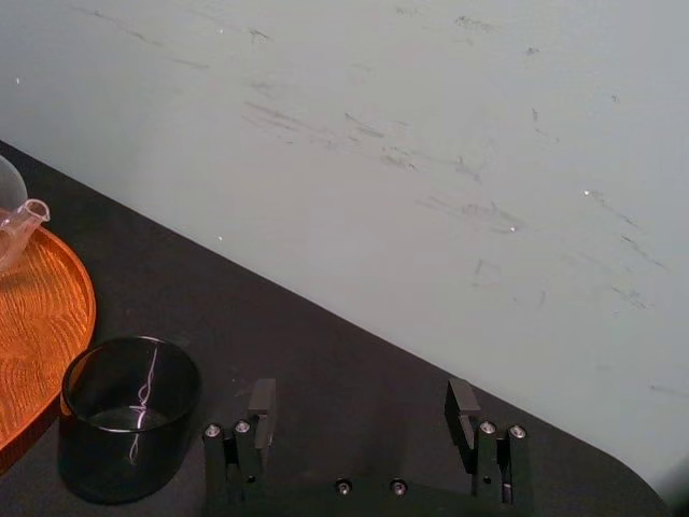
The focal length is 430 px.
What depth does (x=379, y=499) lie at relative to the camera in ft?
0.393

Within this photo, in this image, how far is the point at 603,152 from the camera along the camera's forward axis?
320 millimetres

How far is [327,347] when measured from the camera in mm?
393

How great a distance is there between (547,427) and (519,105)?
292mm

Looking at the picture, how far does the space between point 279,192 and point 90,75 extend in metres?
0.241

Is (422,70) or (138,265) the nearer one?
(422,70)

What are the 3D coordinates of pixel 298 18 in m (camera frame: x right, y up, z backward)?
(-0.041, 0.208, -0.355)

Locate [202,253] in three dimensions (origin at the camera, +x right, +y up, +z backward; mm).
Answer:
(-155, 12, -457)

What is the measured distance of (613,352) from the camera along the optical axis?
0.370 metres

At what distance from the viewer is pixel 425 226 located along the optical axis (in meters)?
0.382

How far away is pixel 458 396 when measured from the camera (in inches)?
6.57

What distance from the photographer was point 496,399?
409 millimetres

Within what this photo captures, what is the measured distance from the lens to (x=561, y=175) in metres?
0.334

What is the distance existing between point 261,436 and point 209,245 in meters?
0.346

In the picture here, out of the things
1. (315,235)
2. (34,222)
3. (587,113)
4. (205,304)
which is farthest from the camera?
(315,235)

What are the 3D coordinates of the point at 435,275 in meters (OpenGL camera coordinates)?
(0.082, -0.009, -0.395)

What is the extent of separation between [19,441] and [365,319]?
0.290m

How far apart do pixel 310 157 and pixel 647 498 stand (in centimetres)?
42.2

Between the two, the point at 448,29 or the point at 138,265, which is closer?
the point at 448,29

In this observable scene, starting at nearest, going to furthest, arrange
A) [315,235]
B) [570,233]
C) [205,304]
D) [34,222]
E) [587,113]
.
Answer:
[34,222] < [587,113] < [570,233] < [205,304] < [315,235]

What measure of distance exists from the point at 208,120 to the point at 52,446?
0.304m

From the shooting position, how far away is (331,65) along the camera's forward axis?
1.180 ft

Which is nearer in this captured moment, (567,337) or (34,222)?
(34,222)
